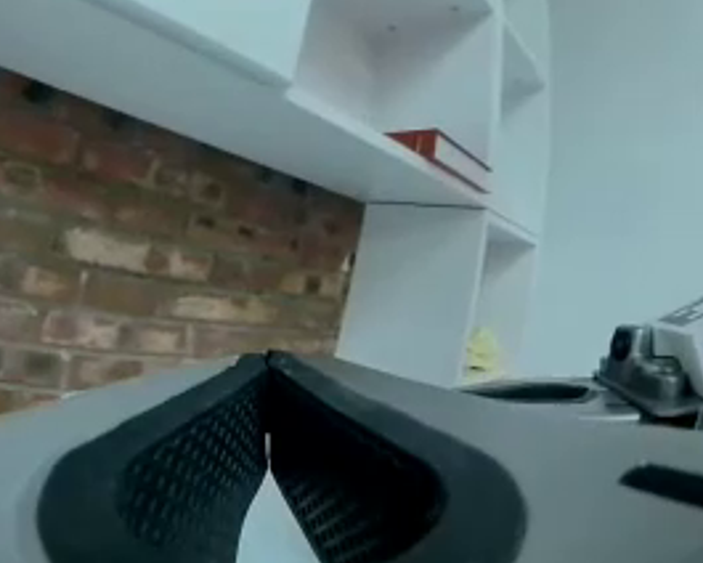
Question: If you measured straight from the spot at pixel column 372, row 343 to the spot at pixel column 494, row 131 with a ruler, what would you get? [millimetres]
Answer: 384 millimetres

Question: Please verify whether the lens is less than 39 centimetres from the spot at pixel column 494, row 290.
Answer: no

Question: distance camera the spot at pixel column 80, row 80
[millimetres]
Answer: 296 millimetres

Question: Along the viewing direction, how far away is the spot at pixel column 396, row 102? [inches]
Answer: 26.4 inches

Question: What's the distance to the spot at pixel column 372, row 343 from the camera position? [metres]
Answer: 0.693 metres

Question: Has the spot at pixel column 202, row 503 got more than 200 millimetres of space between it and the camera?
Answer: no

